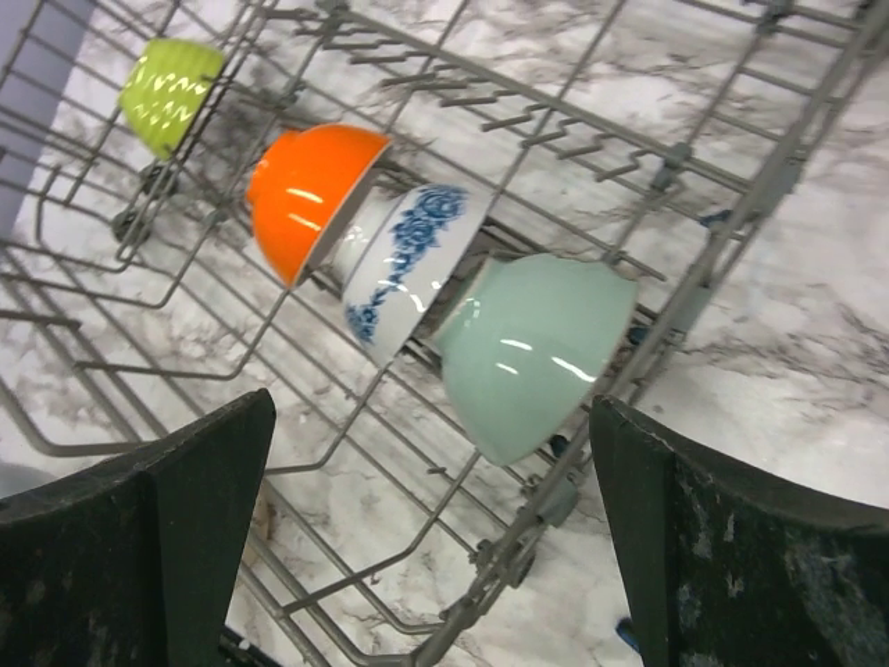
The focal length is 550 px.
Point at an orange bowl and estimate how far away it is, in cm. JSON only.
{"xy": [310, 184], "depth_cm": 30.6}
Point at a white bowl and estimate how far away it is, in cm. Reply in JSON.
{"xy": [411, 256], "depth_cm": 26.8}
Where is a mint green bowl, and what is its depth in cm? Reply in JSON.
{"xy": [532, 330], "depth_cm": 23.7}
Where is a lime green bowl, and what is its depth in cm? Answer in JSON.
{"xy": [164, 91], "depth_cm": 40.9}
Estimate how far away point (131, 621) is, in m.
0.085
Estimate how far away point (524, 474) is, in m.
0.361
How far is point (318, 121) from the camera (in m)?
0.481
